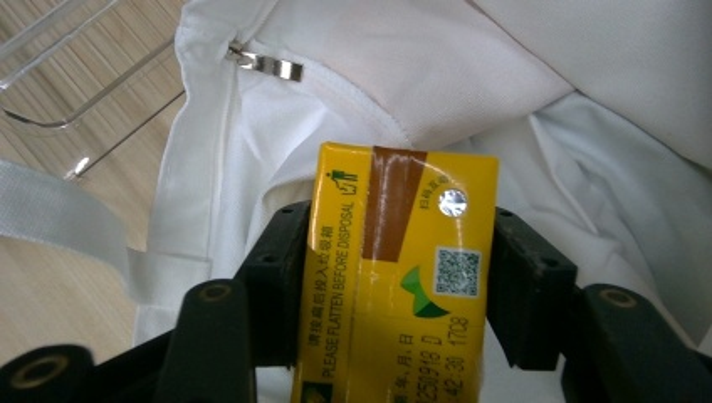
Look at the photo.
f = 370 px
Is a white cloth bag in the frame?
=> Yes.
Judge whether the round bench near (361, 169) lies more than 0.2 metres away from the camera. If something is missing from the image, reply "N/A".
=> N/A
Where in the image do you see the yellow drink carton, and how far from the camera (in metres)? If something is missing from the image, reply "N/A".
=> (403, 252), 0.08 metres
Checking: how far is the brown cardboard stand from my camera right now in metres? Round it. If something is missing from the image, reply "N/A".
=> N/A
